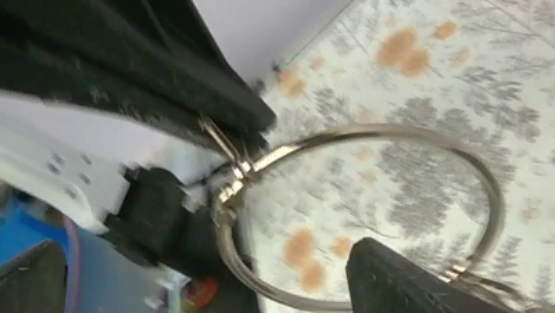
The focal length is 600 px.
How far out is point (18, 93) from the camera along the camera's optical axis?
17.1cm

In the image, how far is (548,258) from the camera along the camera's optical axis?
0.390 meters

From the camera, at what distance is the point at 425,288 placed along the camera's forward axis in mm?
106

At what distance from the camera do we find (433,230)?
18.28 inches

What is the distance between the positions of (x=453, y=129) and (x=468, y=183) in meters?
0.058

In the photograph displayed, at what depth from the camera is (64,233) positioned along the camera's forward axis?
98.4 cm

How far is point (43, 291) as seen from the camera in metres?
0.120

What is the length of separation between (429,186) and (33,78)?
375 millimetres

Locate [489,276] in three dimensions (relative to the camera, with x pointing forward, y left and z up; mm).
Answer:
(412, -138, -80)

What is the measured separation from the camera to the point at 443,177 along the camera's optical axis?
19.04 inches

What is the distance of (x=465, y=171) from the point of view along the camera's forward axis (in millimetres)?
472

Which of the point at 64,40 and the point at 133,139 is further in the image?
the point at 133,139

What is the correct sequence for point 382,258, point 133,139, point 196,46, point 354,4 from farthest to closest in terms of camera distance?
point 133,139 > point 354,4 > point 196,46 > point 382,258

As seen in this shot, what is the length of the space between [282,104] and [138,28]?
53.4cm

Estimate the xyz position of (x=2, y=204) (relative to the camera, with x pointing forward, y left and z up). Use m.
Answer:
(1.052, 0.507, -0.088)

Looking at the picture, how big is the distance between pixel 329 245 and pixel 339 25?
0.291 m

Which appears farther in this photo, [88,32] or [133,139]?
[133,139]

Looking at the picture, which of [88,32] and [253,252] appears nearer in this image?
[88,32]

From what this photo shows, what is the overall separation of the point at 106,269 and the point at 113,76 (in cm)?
72.5

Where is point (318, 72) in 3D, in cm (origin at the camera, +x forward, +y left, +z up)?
(69.5, -4.4, 9.5)

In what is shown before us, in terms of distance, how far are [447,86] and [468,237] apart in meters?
0.150

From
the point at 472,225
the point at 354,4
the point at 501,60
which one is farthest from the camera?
the point at 354,4

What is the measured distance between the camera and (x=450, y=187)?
47.5 cm
